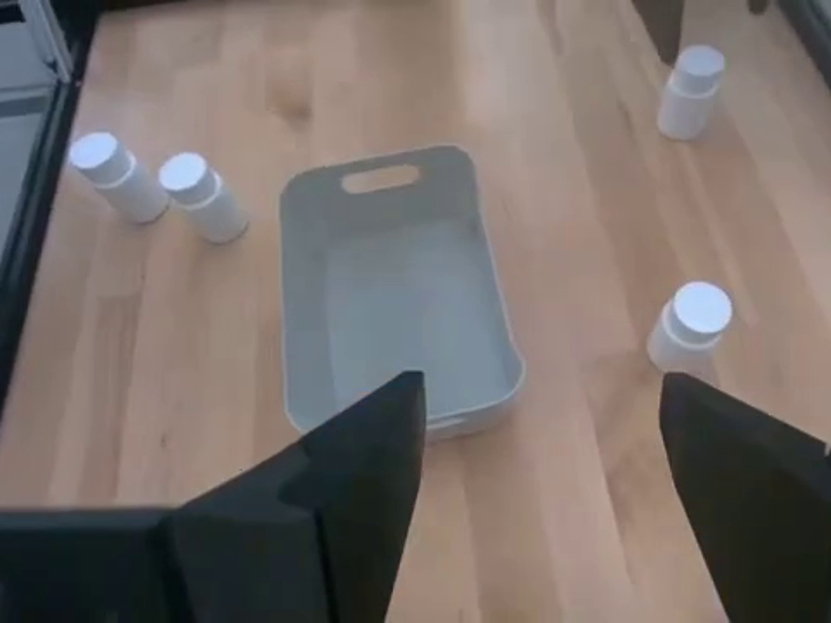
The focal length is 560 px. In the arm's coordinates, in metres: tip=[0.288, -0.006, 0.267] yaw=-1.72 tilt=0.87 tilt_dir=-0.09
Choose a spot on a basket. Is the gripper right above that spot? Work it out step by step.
Basket: pixel (399, 284)
Spot straight below the gripper: (537, 558)
Offset right in the picture ≈ -0.102 m
Offset up in the picture ≈ 0.196 m
Picture right, in the arm's axes = (cos(yaw), sin(yaw)) = (cos(-1.72), sin(-1.72)) = (-0.149, -0.989)
Picture up, in the arm's axes = (-sin(yaw), cos(yaw)) = (0.989, -0.149)
Move = offset right * picture right + offset up * picture up = -0.102 * (-0.149, -0.989) + 0.196 * (0.989, -0.149) = (0.209, 0.072) m
Goal = tip + move = (0.288, -0.006) + (0.209, 0.072) = (0.497, 0.066) m
Distance to move = sqrt(0.209^2 + 0.072^2) = 0.221 m
Lined up (within 0.02 m)? 0.221 >= 0.02, so no
